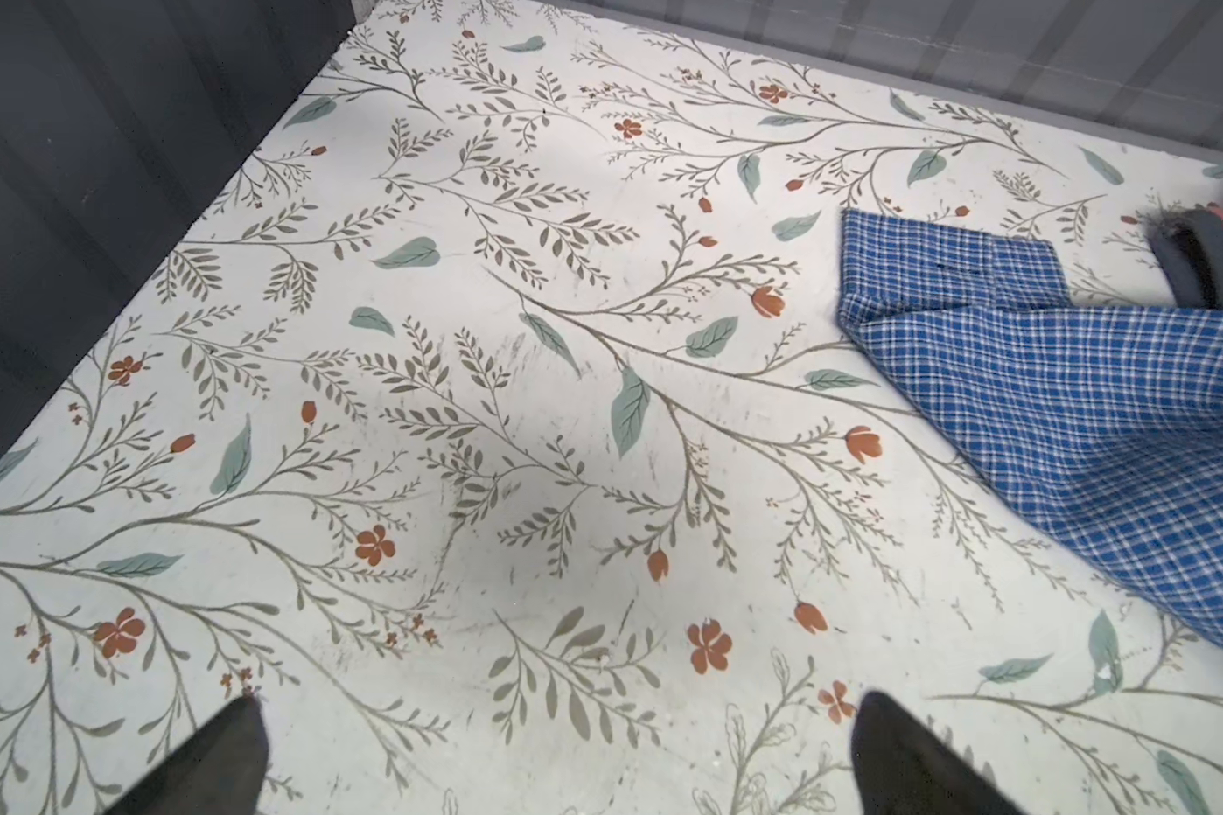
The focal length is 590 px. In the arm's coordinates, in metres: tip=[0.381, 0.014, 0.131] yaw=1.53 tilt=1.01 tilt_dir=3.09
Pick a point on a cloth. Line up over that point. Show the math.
Cloth: at (1183, 437)
Spot straight below the gripper: (546, 753)
Offset right in the picture: about 0.248 m
Offset up in the picture: about 0.097 m
Picture right, in the arm's axes = (cos(yaw), sin(yaw)) = (cos(1.53), sin(1.53)) = (0.041, 0.999)
Picture up, in the arm's axes = (-sin(yaw), cos(yaw)) = (-0.999, 0.041)
Move = offset right * picture right + offset up * picture up = 0.248 * (0.041, 0.999) + 0.097 * (-0.999, 0.041) = (-0.087, 0.252) m
Target = tip + move = (0.381, 0.014) + (-0.087, 0.252) = (0.294, 0.266) m
Distance to move = sqrt((-0.087)^2 + 0.252^2) = 0.267 m
Lined up before the move (within 0.02 m)? 0.267 >= 0.02, so no
